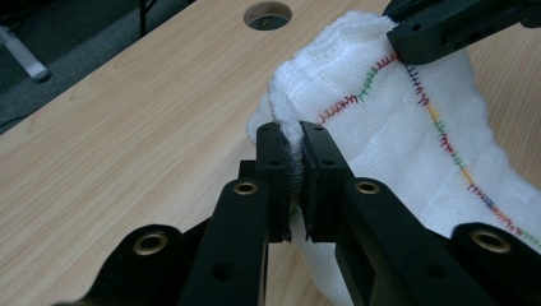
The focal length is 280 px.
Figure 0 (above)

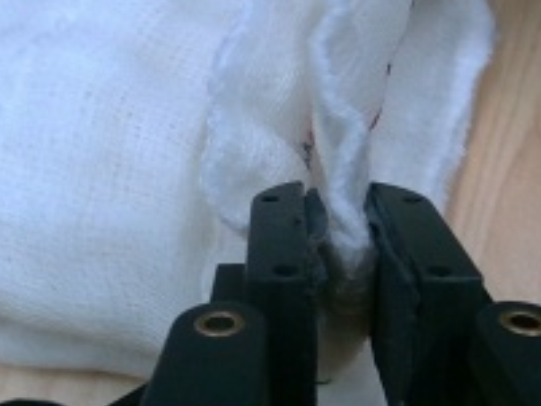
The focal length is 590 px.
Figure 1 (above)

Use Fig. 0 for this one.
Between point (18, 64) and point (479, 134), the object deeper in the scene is point (18, 64).
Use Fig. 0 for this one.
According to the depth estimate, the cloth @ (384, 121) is 12 centimeters from the camera.
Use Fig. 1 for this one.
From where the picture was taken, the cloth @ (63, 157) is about 11 centimeters away.
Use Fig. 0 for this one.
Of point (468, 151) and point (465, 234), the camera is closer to point (465, 234).
